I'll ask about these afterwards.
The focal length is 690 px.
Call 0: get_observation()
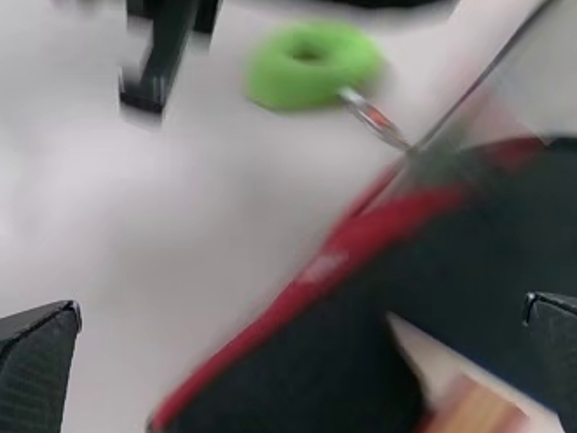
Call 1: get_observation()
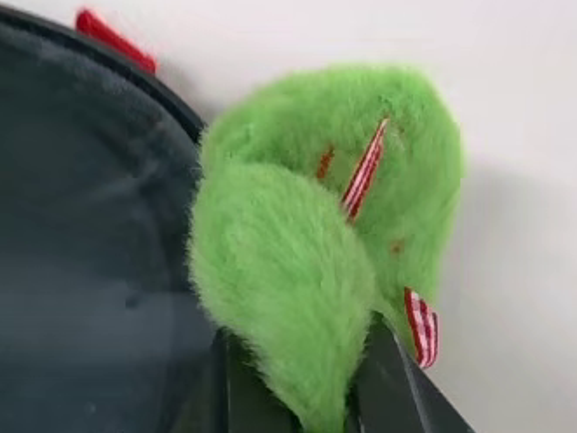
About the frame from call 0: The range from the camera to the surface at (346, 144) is 0.35 meters.
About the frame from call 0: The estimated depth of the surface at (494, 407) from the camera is 0.26 meters.
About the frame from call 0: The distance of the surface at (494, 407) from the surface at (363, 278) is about 0.07 meters.
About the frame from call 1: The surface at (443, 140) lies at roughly 0.11 meters from the camera.
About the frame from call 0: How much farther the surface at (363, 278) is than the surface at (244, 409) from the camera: 0.04 meters.
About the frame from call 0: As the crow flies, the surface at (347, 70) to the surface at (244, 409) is 0.20 meters.
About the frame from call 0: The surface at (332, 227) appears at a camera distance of 0.31 meters.
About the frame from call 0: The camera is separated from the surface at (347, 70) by 0.37 meters.
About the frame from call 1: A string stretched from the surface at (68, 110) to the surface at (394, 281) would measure 0.08 meters.
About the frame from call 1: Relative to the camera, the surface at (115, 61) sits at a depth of 0.15 meters.
